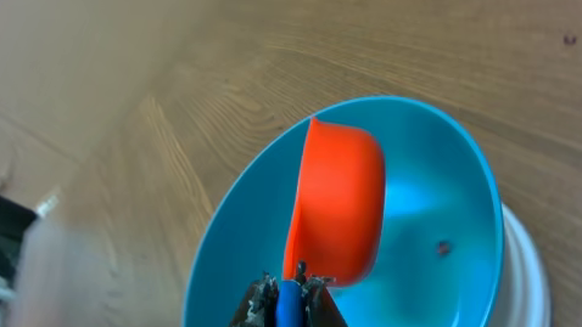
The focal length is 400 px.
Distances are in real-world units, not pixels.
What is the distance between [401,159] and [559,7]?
0.197 meters

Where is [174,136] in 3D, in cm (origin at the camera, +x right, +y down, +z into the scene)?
(-18.4, -4.3, 63.2)

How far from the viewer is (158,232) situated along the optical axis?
495 millimetres

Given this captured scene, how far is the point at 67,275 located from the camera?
0.604 m

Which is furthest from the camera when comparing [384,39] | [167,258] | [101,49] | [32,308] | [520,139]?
[101,49]

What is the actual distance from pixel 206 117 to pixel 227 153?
0.422 ft

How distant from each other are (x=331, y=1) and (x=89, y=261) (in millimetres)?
507

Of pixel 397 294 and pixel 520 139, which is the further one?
pixel 520 139

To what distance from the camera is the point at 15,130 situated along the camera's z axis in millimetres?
843

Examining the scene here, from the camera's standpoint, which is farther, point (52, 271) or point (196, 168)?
point (52, 271)

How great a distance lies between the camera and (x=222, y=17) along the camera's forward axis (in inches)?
32.80

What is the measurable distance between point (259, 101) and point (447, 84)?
257 millimetres

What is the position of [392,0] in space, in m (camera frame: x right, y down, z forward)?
(0.116, -0.186, 0.444)

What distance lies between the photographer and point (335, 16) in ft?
1.677

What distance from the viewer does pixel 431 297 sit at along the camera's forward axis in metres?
0.191

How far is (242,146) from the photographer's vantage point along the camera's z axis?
47.7 cm

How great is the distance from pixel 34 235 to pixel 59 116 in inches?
10.09

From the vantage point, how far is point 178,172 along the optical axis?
55.4 centimetres

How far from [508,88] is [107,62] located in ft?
2.625

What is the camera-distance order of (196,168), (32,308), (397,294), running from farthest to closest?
1. (32,308)
2. (196,168)
3. (397,294)

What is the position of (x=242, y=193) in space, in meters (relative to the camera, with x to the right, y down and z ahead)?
(-0.029, 0.019, 0.245)

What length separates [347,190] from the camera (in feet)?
0.412

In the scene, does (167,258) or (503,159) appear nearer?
(503,159)
